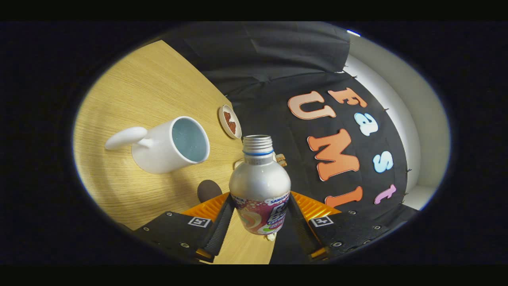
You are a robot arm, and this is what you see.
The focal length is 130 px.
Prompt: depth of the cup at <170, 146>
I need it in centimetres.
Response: 10.9 centimetres

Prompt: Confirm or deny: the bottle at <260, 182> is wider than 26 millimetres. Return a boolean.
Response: true

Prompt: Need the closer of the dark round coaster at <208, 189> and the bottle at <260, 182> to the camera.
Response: the bottle

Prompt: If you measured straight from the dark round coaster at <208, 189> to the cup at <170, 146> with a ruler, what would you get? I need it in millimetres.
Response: 240 millimetres

